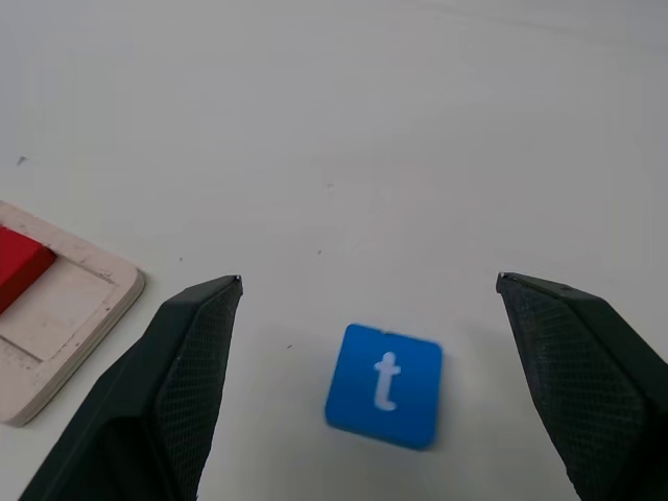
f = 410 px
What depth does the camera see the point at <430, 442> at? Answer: Roughly 0.122 metres.
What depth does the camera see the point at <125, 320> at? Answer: Roughly 0.152 metres.
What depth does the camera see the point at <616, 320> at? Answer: Roughly 0.071 metres.
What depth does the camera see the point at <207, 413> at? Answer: Roughly 0.076 metres.
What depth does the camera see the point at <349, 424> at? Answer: Roughly 0.125 metres.
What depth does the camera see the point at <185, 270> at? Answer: Roughly 0.166 metres.
